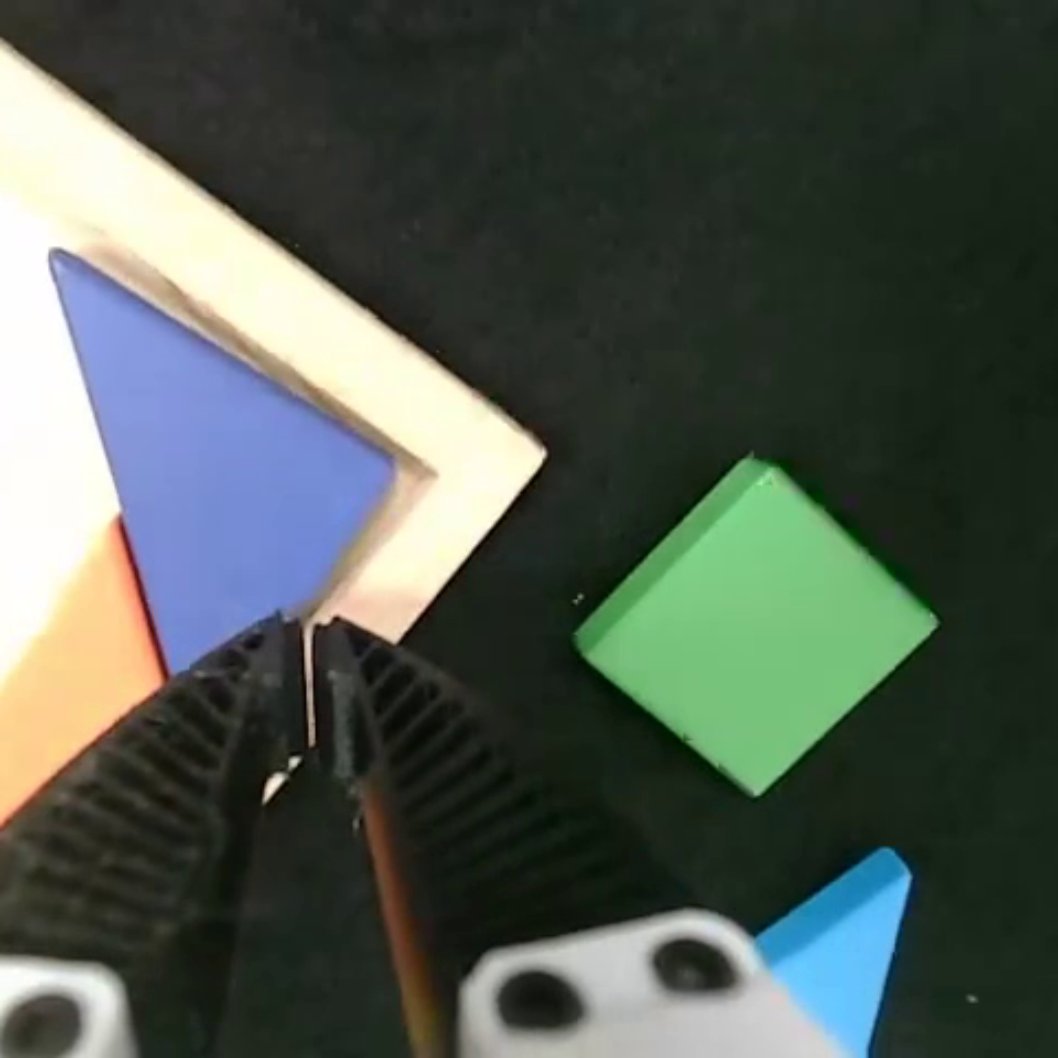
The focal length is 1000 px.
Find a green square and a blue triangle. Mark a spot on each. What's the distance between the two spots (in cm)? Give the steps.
Green square: at (757, 627), depth ≈ 13.6 cm
Blue triangle: at (247, 490), depth ≈ 12.7 cm
Gap in the image plane ≈ 7.0 cm
Depth gap = 13.6 - 12.7 = 0.9 cm
Straight-line distance = sqrt(gap in the image plane^2 + depth gap^2) = sqrt(7.0^2 + 0.9^2) = 7.1 cm
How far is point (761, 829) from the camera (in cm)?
15.5
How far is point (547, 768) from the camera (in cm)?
10.3
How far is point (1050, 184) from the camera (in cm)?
12.9
